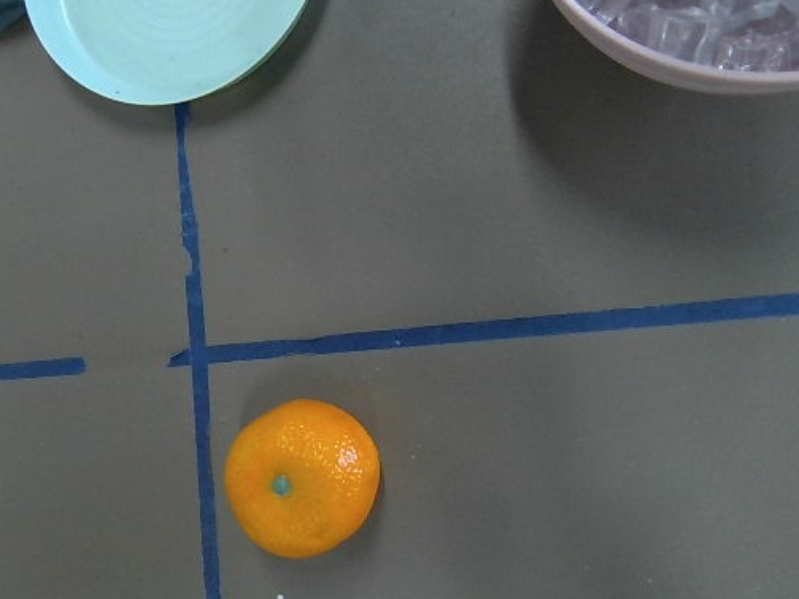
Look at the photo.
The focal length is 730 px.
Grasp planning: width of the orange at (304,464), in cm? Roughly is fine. It's about 7cm across.
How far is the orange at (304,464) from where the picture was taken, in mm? It's 339mm away.
